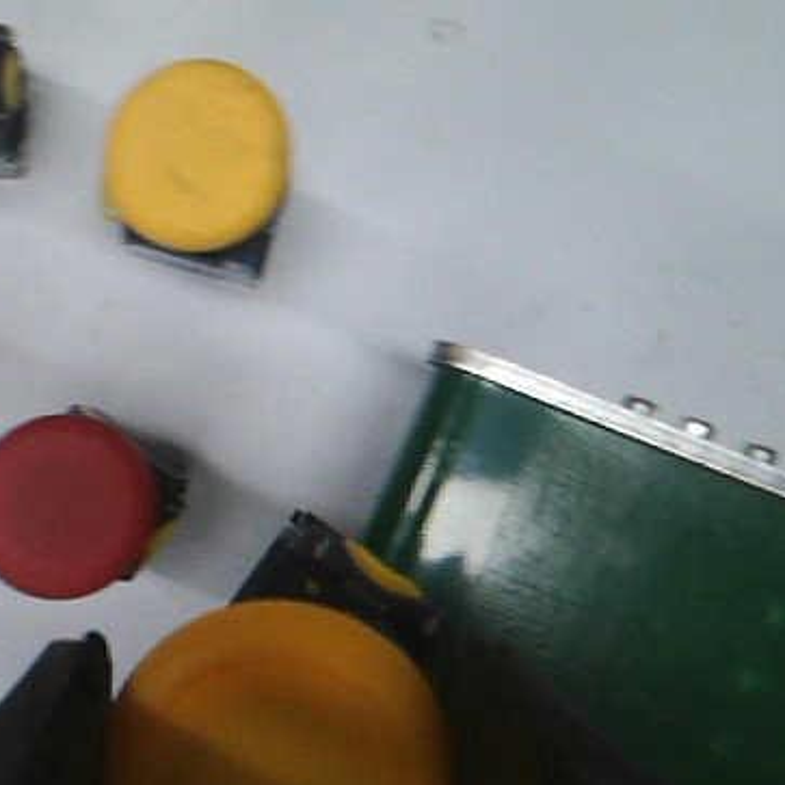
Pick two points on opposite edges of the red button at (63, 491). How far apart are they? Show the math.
Actual span: about 3.7 cm
Edges: (63, 416), (63, 597)
Span in the image = 597 - 416 = 181 px
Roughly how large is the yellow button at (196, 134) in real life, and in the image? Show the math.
Actual span: about 3.8 cm
Edges: (196, 61), (196, 251)
Span in the image = 251 - 61 = 190 px
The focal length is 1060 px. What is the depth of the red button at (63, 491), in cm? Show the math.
Depth = focal length * actual span / span in the image = 1060 * 3.7 / 181 = 21.7 cm
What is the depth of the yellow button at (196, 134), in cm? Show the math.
Depth = focal length * actual span / span in the image = 1060 * 3.8 / 190 = 21.2 cm
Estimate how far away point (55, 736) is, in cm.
10.1
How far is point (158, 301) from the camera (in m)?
0.291
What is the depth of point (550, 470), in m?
0.225
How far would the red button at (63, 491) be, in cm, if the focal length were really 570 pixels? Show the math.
Depth = focal length * actual span / span in the image = 570 * 3.7 / 181 = 11.7 cm
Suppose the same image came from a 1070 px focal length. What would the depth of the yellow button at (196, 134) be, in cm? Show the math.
Depth = focal length * actual span / span in the image = 1070 * 3.8 / 190 = 21.4 cm
